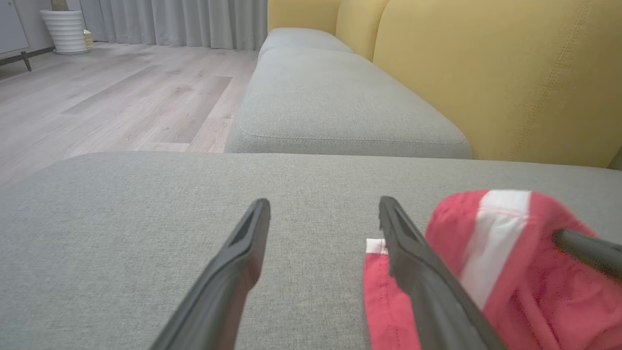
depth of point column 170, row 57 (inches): 108.9
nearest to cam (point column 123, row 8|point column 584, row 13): point column 584, row 13
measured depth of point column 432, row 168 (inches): 15.9
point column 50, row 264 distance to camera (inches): 8.7
